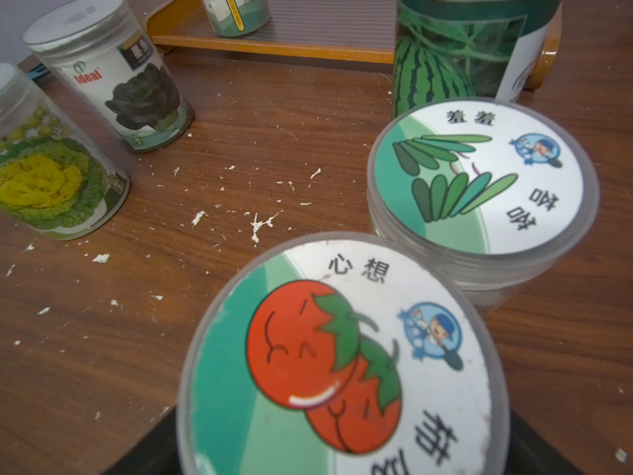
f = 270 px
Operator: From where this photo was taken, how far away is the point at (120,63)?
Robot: 23.8 cm
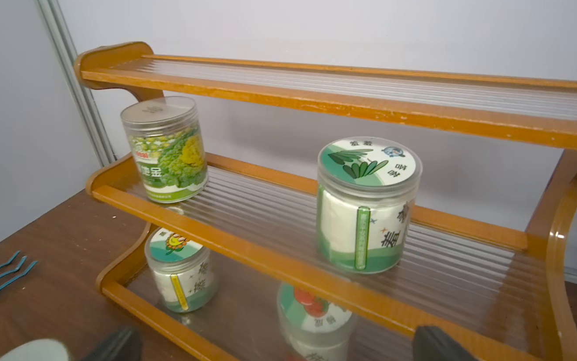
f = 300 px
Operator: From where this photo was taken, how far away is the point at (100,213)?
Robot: 58.7 cm
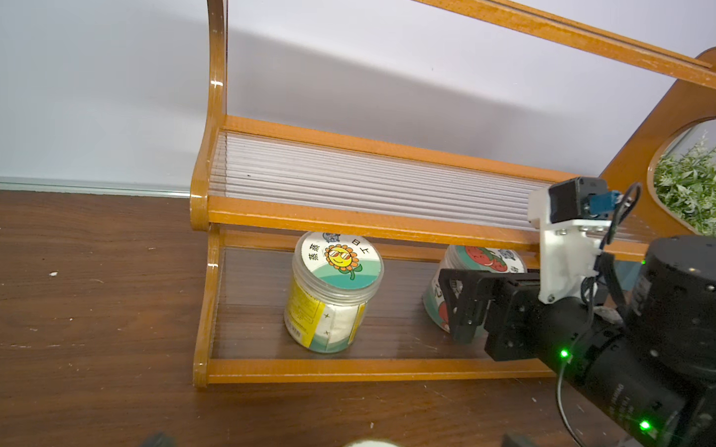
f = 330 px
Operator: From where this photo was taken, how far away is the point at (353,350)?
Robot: 34.1 cm
